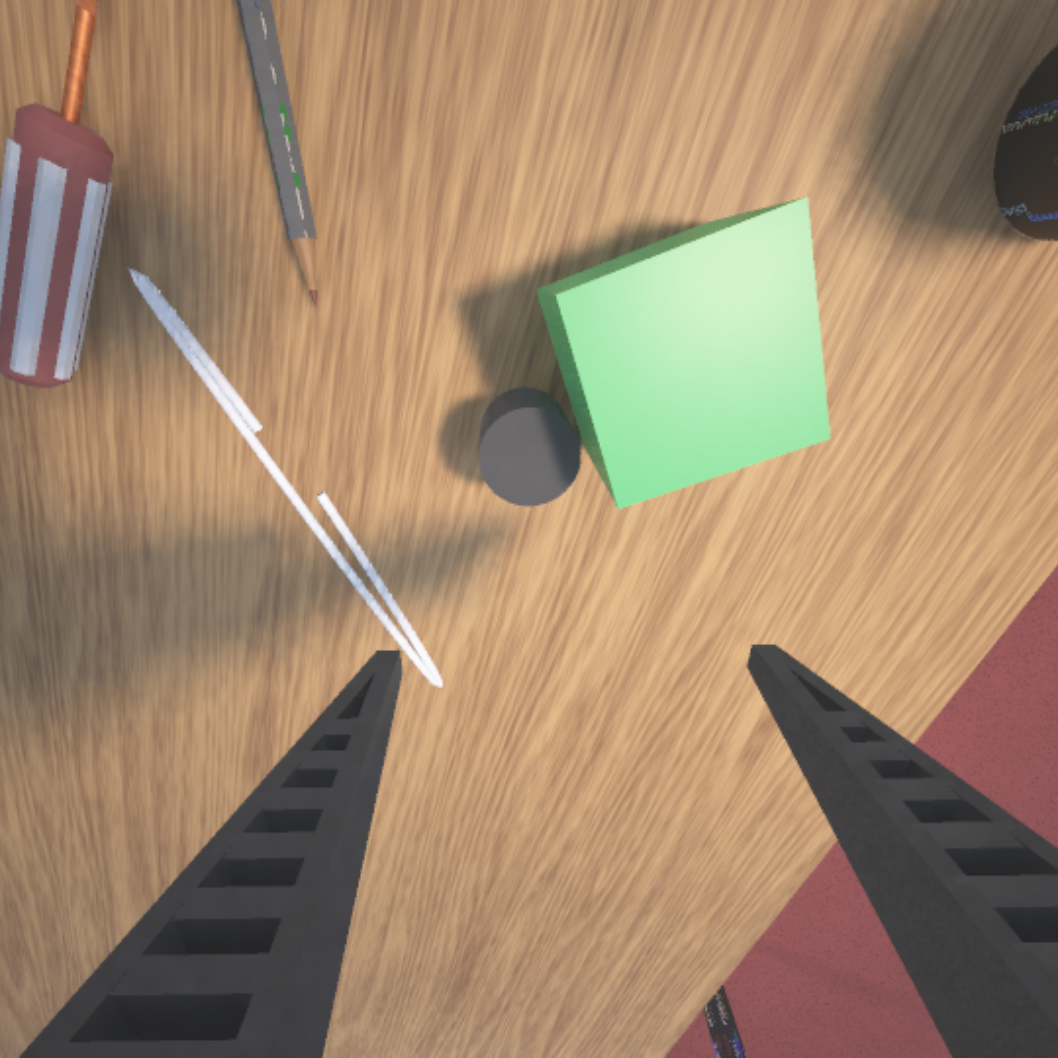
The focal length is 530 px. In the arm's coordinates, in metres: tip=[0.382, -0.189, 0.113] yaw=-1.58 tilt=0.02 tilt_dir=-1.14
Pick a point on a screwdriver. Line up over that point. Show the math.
Screwdriver: pixel (49, 230)
Where the gripper would land: (536, 484)
Gap right in the image ~ -0.129 m
Gap up in the image ~ 0.082 m
Image right, in the arm's axes = (cos(yaw), sin(yaw)) = (cos(-1.58), sin(-1.58)) = (-0.009, -1.000)
Image up, in the arm's axes = (-sin(yaw), cos(yaw)) = (1.000, -0.009)
Move = gap right * image right + gap up * image up = -0.129 * (-0.009, -1.000) + 0.082 * (1.000, -0.009) = (0.083, 0.128) m
Goal = tip + move = (0.382, -0.189) + (0.083, 0.128) = (0.465, -0.061) m
Length of the move = sqrt(0.083**2 + 0.128**2) = 0.153 m
Lined up before the move (within 0.02 m)? 0.153 >= 0.02, so no
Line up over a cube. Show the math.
Cube: pixel (694, 353)
Where the gripper would land: (536, 484)
Gap right in the image ~ 0.032 m
Gap up in the image ~ 0.051 m
Image right, in the arm's axes = (cos(yaw), sin(yaw)) = (cos(-1.58), sin(-1.58)) = (-0.009, -1.000)
Image up, in the arm's axes = (-sin(yaw), cos(yaw)) = (1.000, -0.009)
Move = gap right * image right + gap up * image up = 0.032 * (-0.009, -1.000) + 0.051 * (1.000, -0.009) = (0.051, -0.032) m
Goal = tip + move = (0.382, -0.189) + (0.051, -0.032) = (0.433, -0.221) m
Length of the move = sqrt(0.051**2 + (-0.032)**2) = 0.060 m
Lined up before the move (within 0.02 m)? 0.060 >= 0.02, so no
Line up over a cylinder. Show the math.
Cylinder: pixel (528, 447)
Where the gripper would land: (536, 484)
Gap right in the image ~ -0.005 m
Gap up in the image ~ 0.023 m
Image right, in the arm's axes = (cos(yaw), sin(yaw)) = (cos(-1.58), sin(-1.58)) = (-0.009, -1.000)
Image up, in the arm's axes = (-sin(yaw), cos(yaw)) = (1.000, -0.009)
Move = gap right * image right + gap up * image up = -0.005 * (-0.009, -1.000) + 0.023 * (1.000, -0.009) = (0.023, 0.005) m
Goal = tip + move = (0.382, -0.189) + (0.023, 0.005) = (0.405, -0.184) m
Length of the move = sqrt(0.023**2 + 0.005**2) = 0.024 m
Lined up before the move (within 0.02 m)? 0.024 >= 0.02, so no
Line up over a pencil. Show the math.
Pencil: pixel (281, 134)
Where the gripper would land: (536, 484)
Gap right in the image ~ -0.069 m
Gap up in the image ~ 0.103 m
Image right, in the arm's axes = (cos(yaw), sin(yaw)) = (cos(-1.58), sin(-1.58)) = (-0.009, -1.000)
Image up, in the arm's axes = (-sin(yaw), cos(yaw)) = (1.000, -0.009)
Move = gap right * image right + gap up * image up = -0.069 * (-0.009, -1.000) + 0.103 * (1.000, -0.009) = (0.104, 0.068) m
Goal = tip + move = (0.382, -0.189) + (0.104, 0.068) = (0.486, -0.121) m
Length of the move = sqrt(0.104**2 + 0.068**2) = 0.124 m
Lined up before the move (within 0.02 m)? 0.124 >= 0.02, so no
